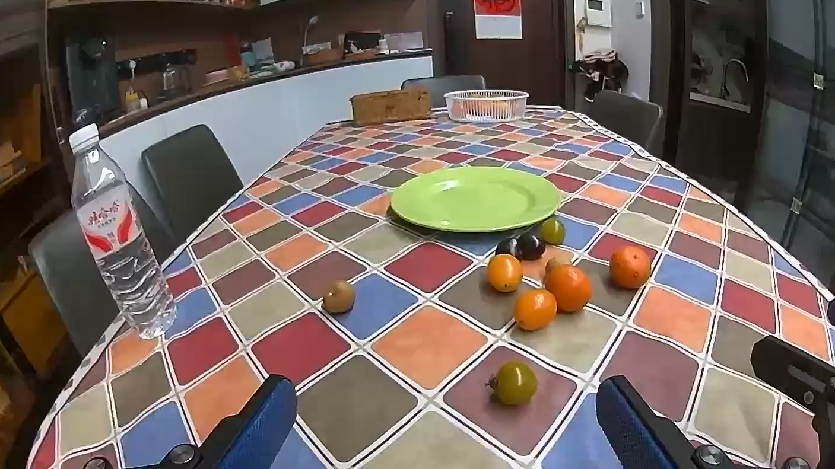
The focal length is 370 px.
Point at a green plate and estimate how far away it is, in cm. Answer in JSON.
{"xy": [465, 198], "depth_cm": 48.9}
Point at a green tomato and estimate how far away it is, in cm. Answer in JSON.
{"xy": [514, 380], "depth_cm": 21.3}
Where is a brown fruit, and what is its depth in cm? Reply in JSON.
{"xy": [339, 295], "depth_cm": 29.8}
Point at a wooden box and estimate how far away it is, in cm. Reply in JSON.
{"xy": [386, 105], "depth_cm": 105.2}
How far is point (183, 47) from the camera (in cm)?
127.4
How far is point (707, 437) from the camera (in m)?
0.175
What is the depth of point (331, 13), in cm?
183.2
